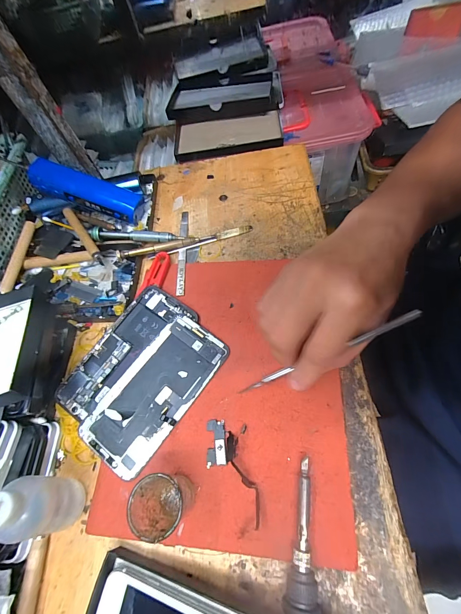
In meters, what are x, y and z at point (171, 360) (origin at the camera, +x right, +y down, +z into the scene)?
(-0.056, 0.051, 0.267)

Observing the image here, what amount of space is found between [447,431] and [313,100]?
1.734ft

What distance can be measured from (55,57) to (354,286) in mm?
861

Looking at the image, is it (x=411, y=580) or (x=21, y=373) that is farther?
(x=21, y=373)

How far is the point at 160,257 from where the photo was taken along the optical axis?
1.080 feet

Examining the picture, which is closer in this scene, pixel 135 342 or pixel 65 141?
pixel 135 342

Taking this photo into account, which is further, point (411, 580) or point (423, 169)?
point (423, 169)

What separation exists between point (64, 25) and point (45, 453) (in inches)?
31.78

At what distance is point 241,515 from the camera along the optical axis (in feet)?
0.699

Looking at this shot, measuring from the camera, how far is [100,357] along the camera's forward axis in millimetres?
275

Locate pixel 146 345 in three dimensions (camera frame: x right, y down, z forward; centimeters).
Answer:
(-8.2, 3.8, 27.6)

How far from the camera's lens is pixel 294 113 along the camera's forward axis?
46.4 cm

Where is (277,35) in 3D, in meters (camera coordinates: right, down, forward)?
(0.096, -0.555, 0.578)

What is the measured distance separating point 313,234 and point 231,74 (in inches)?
15.64

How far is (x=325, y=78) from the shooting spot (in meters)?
0.496

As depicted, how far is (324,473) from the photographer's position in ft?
0.707

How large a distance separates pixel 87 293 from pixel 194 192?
7.47 inches

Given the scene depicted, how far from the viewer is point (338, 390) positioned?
0.242 m

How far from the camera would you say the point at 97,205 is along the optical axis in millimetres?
340

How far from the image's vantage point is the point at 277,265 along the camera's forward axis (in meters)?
0.305

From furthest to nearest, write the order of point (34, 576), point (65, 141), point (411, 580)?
point (65, 141) → point (34, 576) → point (411, 580)

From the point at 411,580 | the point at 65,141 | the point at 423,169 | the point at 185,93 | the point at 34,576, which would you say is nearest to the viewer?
the point at 411,580

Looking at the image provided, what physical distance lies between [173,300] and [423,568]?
14.35 inches
